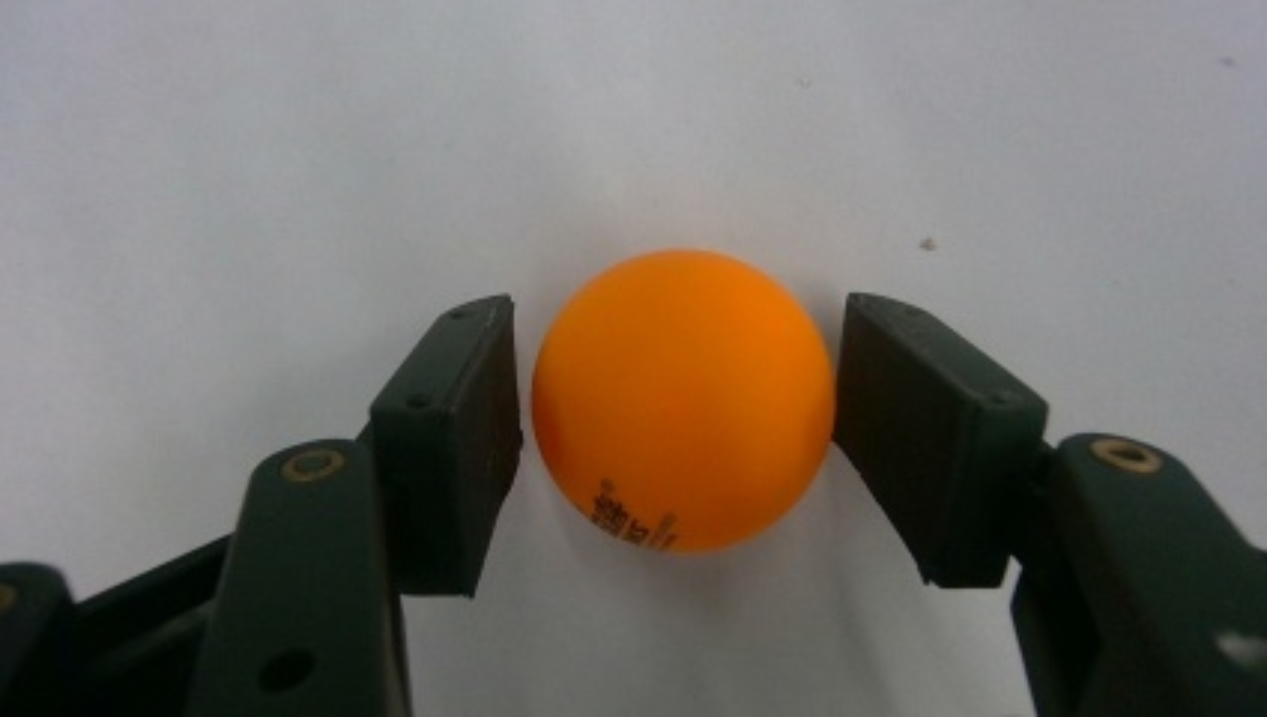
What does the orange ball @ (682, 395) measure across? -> That'd be about 1.4 in.
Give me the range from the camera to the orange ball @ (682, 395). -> 2.9 in.
